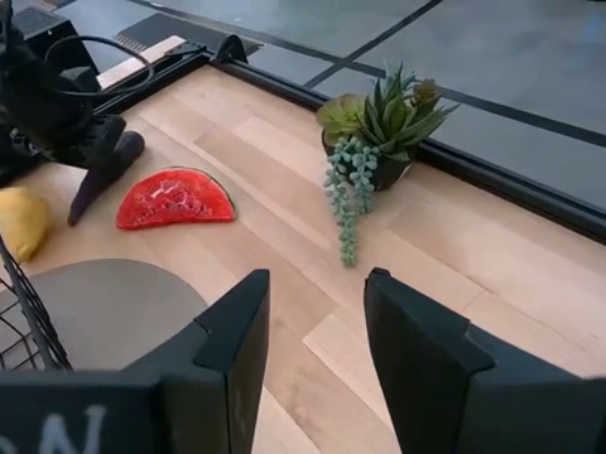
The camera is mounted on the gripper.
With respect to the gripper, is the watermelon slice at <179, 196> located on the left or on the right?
Left.

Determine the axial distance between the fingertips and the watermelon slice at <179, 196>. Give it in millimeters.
Roughly 368 millimeters.

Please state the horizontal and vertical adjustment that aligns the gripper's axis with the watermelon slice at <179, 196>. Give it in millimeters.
133 millimeters left, 82 millimeters down.

